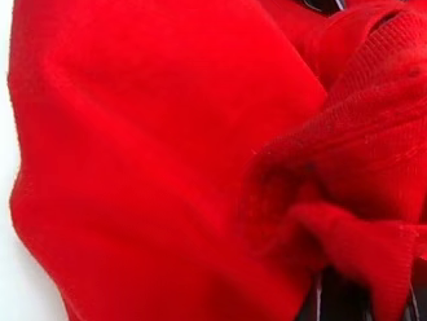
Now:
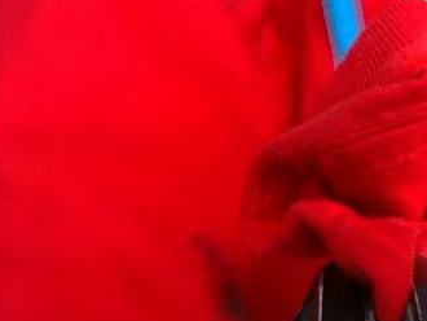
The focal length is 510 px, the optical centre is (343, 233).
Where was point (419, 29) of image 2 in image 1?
on the gripper
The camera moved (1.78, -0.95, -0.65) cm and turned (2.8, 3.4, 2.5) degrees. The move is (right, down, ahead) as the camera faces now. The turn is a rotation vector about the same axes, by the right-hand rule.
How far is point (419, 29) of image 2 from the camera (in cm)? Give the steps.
In image 1: it moves with the camera, so can't triangulate
Estimated depth ≈ 8.0 cm
